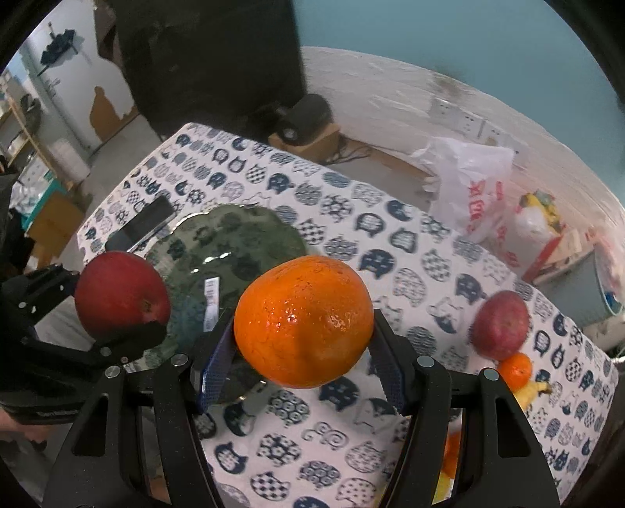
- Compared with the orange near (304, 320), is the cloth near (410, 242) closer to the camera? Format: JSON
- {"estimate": false}
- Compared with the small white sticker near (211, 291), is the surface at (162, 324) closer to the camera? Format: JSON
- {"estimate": true}
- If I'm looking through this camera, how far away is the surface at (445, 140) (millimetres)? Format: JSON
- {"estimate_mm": 517}
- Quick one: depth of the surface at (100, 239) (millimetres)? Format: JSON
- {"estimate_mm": 371}
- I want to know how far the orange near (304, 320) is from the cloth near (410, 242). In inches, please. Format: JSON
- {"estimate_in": 8.7}
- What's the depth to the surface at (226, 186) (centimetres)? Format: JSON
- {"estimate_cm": 39.0}
